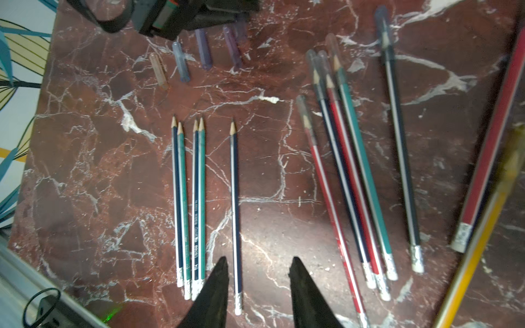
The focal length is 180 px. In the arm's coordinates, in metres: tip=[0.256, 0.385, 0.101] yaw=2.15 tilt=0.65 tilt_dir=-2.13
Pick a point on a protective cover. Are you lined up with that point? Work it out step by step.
Protective cover: pixel (182, 63)
Spot straight below the gripper: (286, 229)
Offset right in the image ≈ -0.120 m
Offset up in the image ≈ 0.174 m
Image right, in the arm's axes = (cos(yaw), sin(yaw)) = (cos(2.15), sin(2.15)) = (-0.547, 0.837)
Image up, in the arm's axes = (-sin(yaw), cos(yaw)) = (-0.837, -0.547)
Move = offset right × image right + offset up × image up = -0.120 × (-0.547, 0.837) + 0.174 × (-0.837, -0.547) = (-0.080, -0.196) m
Target = tip + move = (0.256, 0.385) + (-0.080, -0.196) = (0.176, 0.189) m
Distance to move = √((-0.080)² + (-0.196)²) = 0.212 m
Lined up (within 0.02 m)? 0.212 ≥ 0.02, so no
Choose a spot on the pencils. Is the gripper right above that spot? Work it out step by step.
Pencils: pixel (198, 198)
Spot straight below the gripper: (286, 229)
Offset right in the image ≈ -0.096 m
Offset up in the image ≈ 0.026 m
Image right, in the arm's axes = (cos(yaw), sin(yaw)) = (cos(2.15), sin(2.15)) = (-0.547, 0.837)
Image up, in the arm's axes = (-sin(yaw), cos(yaw)) = (-0.837, -0.547)
Move = offset right × image right + offset up × image up = -0.096 × (-0.547, 0.837) + 0.026 × (-0.837, -0.547) = (0.031, -0.095) m
Target = tip + move = (0.256, 0.385) + (0.031, -0.095) = (0.287, 0.290) m
Distance to move = √(0.031² + (-0.095)²) = 0.100 m
Lined up (within 0.02 m)? 0.100 ≥ 0.02, so no
